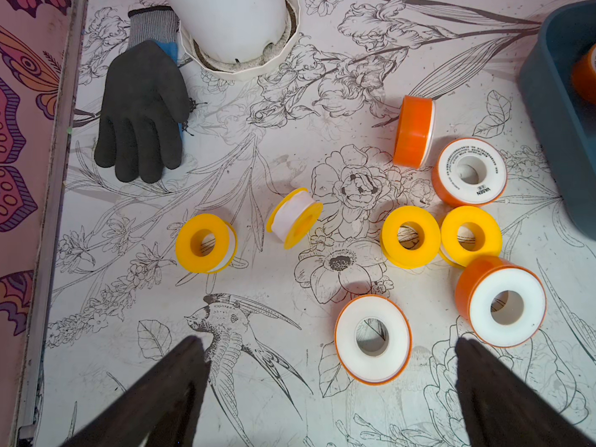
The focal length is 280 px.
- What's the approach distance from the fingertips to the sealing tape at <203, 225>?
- 19.5 centimeters.
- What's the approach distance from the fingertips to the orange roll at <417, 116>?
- 22.3 centimeters.
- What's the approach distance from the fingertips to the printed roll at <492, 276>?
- 13.0 centimeters.
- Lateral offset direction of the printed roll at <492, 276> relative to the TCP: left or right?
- Easy: right.
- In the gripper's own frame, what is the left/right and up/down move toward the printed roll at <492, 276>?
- Move 14.2 centimeters to the right and 8.6 centimeters down.
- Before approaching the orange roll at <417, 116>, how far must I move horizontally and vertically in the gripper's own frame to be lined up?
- In the gripper frame, pointing the fingers straight at the orange roll at <417, 116> calls for a shift of 8.5 centimeters to the right and 2.4 centimeters up.
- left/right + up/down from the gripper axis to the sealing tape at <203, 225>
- The alignment correction needed for the sealing tape at <203, 225> in gripper coordinates is 13.8 centimeters to the left and 7.8 centimeters down.
